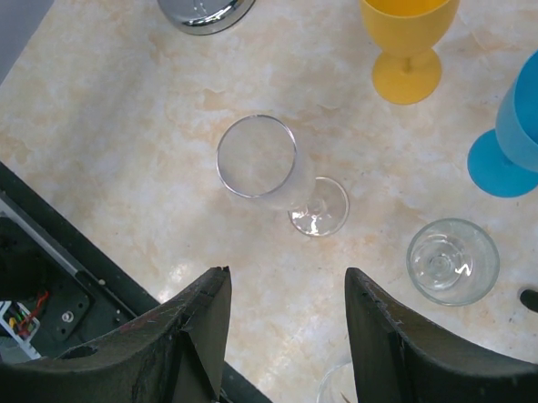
- With the camera held level facing north, which way from centre lies the yellow goblet @ <406, 23>, west or east?
- East.
- If the image were displayed upside down on a monitor, which of the black rod @ <534, 300> or the yellow goblet @ <406, 23> would a viewer see further up the screen?
- The black rod.
- If the image is given a quarter turn clockwise, would the yellow goblet @ <406, 23> end up below or above the black rod @ <534, 300>?
- Above.
- If you crop this photo a little at a time from the top edge, which of the yellow goblet @ <406, 23> or the black rod @ <534, 300> gets cut off first?
- The yellow goblet.
